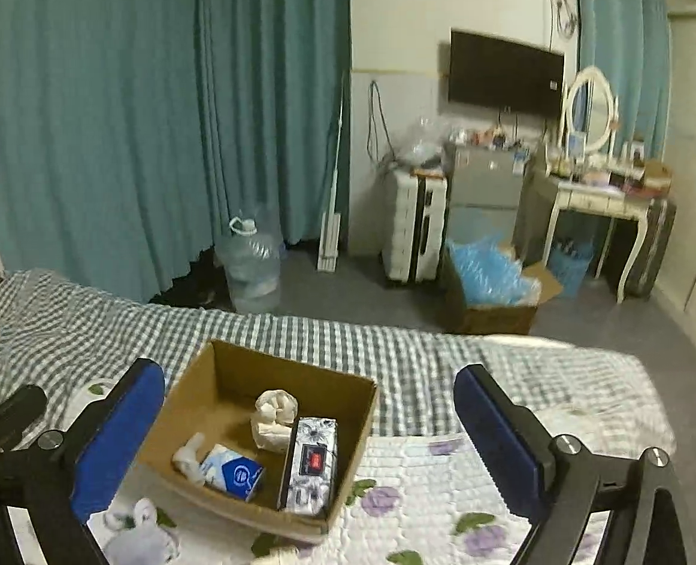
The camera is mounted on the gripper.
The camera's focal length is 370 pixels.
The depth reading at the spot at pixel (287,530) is 31 cm.
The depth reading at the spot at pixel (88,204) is 111 cm.
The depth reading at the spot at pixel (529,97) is 174 cm.
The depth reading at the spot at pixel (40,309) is 60 cm.
